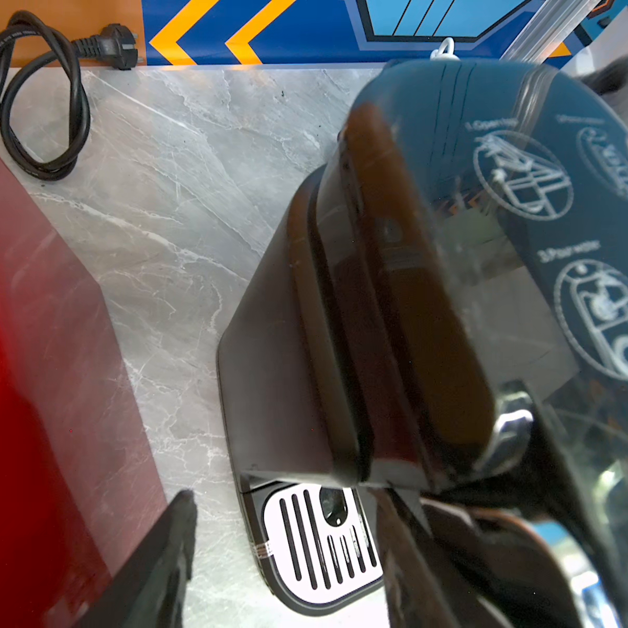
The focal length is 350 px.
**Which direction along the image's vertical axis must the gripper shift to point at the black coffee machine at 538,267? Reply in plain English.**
Needs to go up.

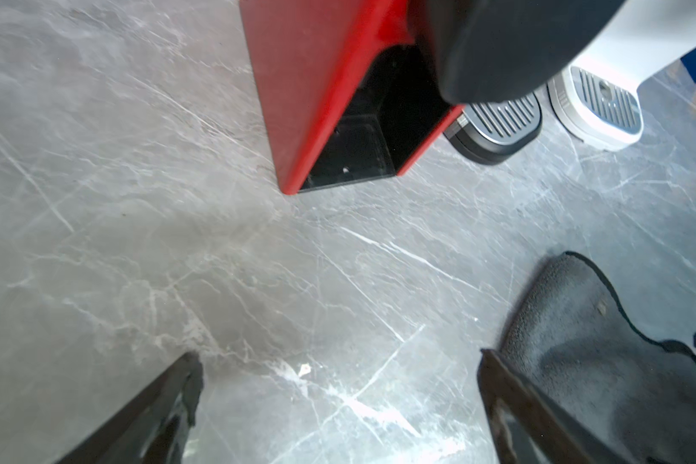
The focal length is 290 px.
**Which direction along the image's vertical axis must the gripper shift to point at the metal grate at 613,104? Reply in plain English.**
Needs to go up.

